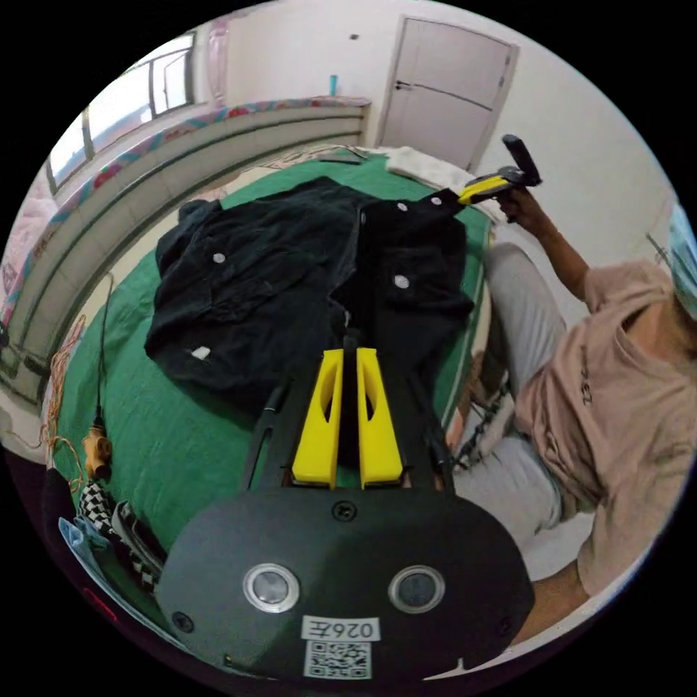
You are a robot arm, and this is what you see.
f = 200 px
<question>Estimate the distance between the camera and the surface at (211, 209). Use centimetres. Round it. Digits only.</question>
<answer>31</answer>
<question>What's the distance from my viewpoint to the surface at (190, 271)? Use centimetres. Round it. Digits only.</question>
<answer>27</answer>
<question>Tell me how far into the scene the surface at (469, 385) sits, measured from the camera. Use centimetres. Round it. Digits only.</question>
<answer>29</answer>
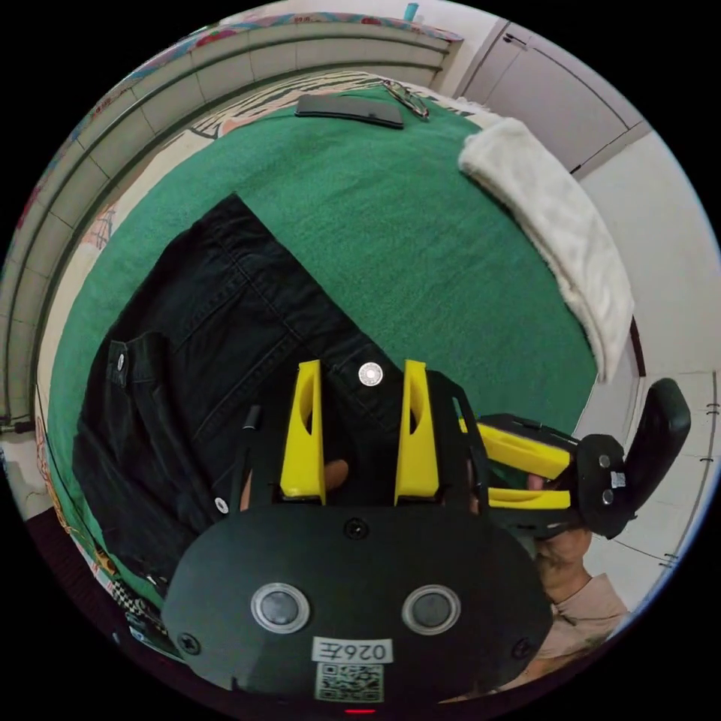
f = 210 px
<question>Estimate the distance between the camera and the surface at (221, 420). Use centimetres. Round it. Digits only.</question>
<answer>13</answer>
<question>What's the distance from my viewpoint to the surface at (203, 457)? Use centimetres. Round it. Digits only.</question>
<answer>13</answer>
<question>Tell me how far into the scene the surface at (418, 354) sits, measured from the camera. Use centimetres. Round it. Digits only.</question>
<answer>17</answer>
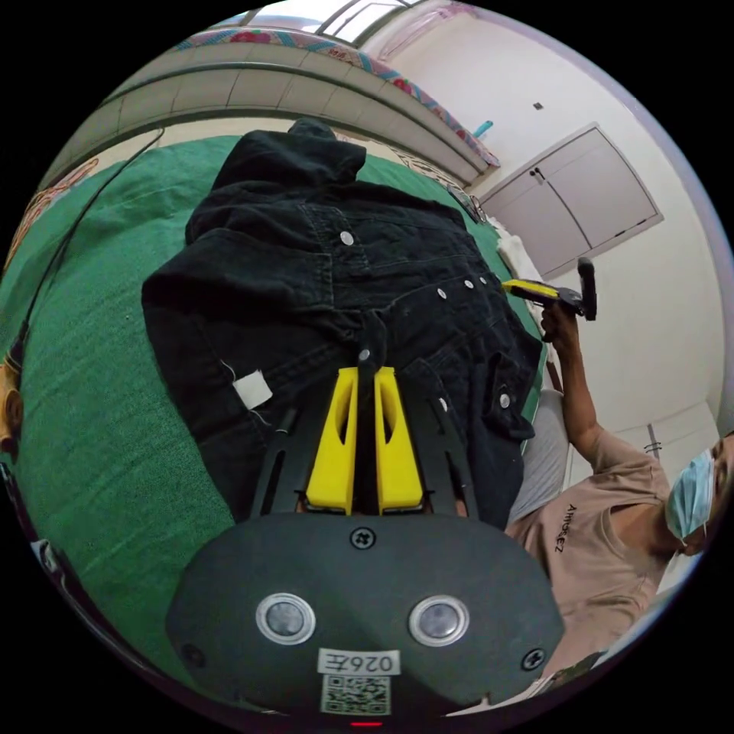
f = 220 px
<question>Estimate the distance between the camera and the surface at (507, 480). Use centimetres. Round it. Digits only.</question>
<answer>24</answer>
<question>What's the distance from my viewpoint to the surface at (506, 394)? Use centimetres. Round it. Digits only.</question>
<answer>30</answer>
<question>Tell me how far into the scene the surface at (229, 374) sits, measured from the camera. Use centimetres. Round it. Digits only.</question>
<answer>12</answer>
